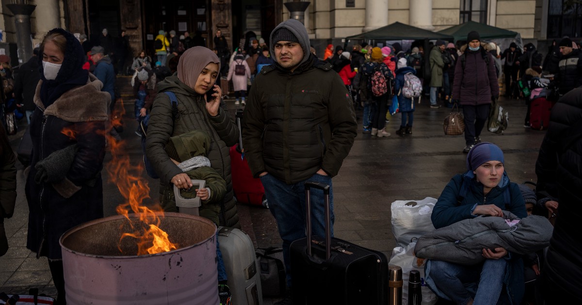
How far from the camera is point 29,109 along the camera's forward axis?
10.8 metres

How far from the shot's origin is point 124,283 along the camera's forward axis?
2240mm

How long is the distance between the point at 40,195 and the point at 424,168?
6103 mm

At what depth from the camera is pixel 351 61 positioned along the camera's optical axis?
16172 mm

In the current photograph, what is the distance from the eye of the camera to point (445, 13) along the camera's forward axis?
2198 cm

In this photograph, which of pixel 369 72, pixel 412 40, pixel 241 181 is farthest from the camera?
pixel 412 40

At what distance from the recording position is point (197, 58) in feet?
12.0

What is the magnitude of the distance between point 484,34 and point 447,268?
1736 centimetres

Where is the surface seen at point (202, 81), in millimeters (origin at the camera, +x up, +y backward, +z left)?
(469, -3719, 584)

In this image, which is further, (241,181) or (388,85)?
(388,85)

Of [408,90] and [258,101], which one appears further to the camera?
[408,90]

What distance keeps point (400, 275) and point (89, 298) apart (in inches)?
74.5

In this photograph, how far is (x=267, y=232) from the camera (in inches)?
221

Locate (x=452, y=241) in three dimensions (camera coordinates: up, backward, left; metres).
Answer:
(-0.58, -3.69, -1.05)

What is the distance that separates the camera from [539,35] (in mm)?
26672

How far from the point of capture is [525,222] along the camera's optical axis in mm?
3541

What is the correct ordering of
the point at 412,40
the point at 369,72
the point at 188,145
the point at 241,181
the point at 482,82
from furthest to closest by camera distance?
the point at 412,40, the point at 369,72, the point at 482,82, the point at 241,181, the point at 188,145

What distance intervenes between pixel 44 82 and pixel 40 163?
553mm

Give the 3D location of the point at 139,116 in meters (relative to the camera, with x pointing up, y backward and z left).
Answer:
(0.59, -9.22, 2.46)

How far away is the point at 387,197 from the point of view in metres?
6.88

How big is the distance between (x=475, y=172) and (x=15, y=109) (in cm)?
1259

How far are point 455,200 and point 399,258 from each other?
589mm

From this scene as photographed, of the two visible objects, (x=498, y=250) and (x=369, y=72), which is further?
(x=369, y=72)
